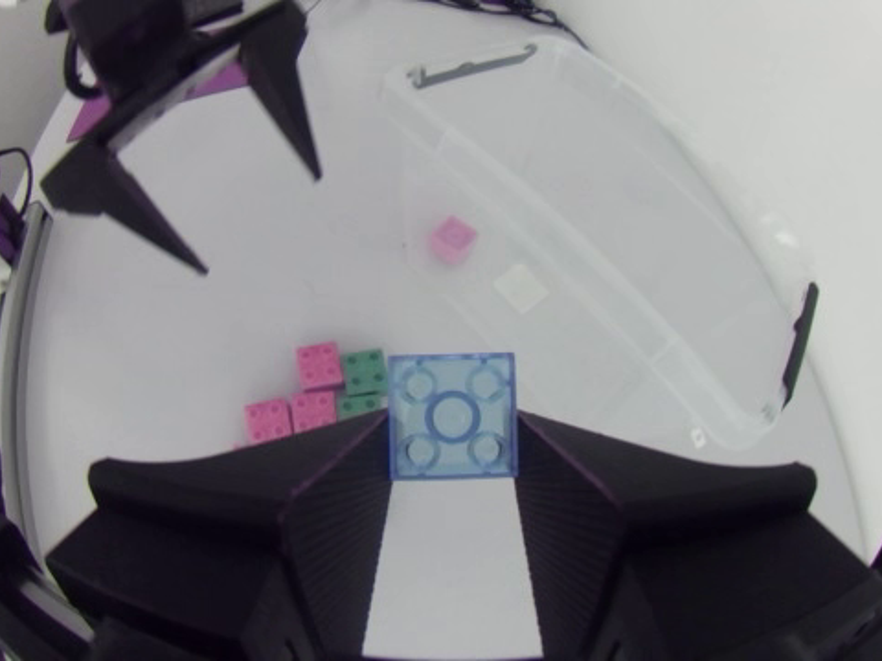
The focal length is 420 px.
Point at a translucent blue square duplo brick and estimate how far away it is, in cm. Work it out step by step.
Position in the image: (452, 417)
Opposite edges: (451, 356), (454, 478)
Size in pixels = sqrt((454 - 451)^2 + (478 - 356)^2) = 122 px
True size: about 2.9 cm
Distance = focal length * true size / size in pixels = 420 * 2.9 / 122 = 10.0 cm
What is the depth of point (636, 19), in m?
0.550
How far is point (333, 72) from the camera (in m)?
0.491
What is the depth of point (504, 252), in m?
0.245
